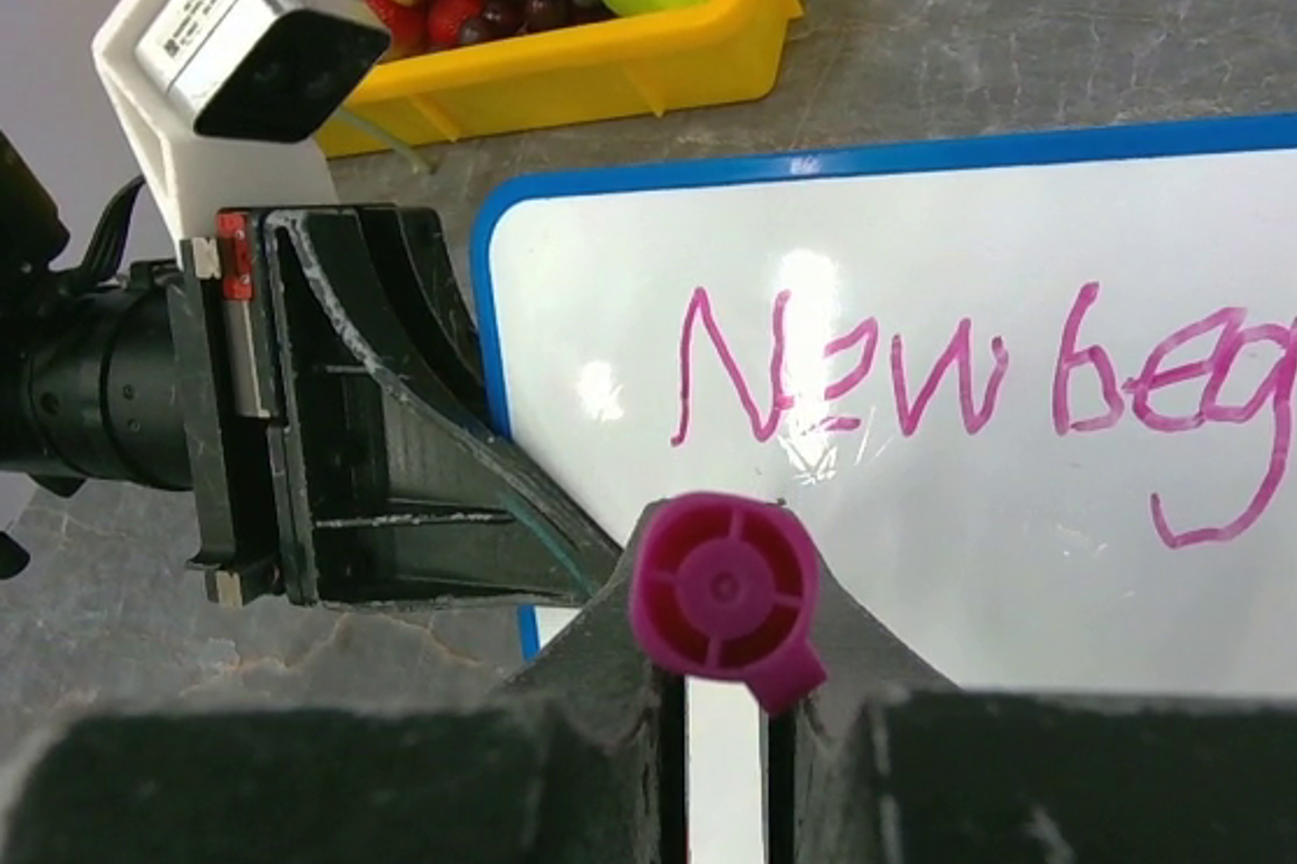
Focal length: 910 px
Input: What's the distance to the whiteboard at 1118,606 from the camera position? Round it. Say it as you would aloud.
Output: eighteen centimetres
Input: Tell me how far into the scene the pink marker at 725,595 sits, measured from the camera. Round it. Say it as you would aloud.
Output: eight centimetres
